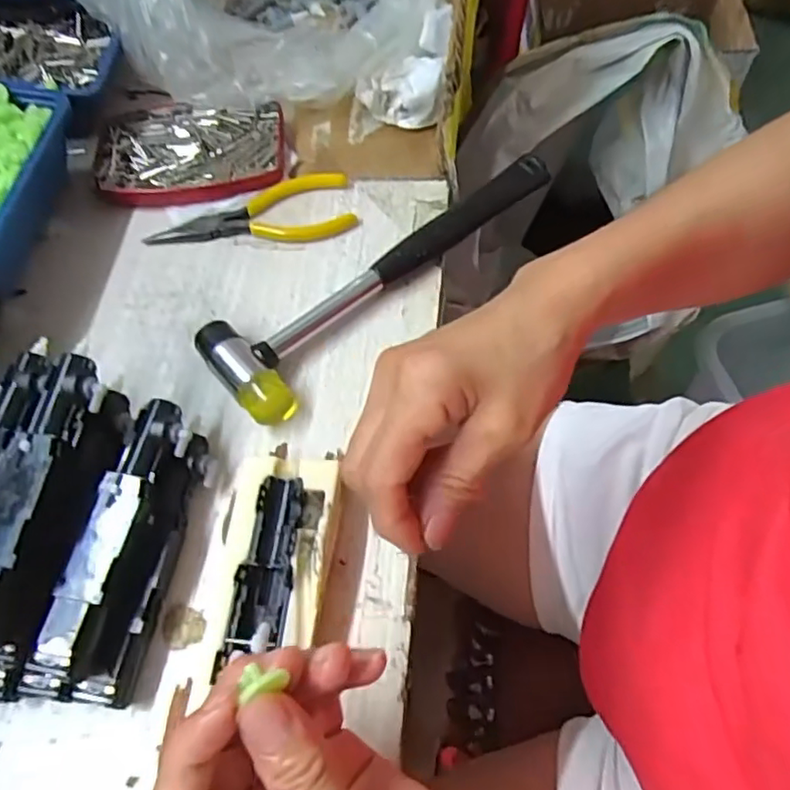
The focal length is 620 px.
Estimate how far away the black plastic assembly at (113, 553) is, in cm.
27.3
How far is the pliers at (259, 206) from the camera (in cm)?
37.9
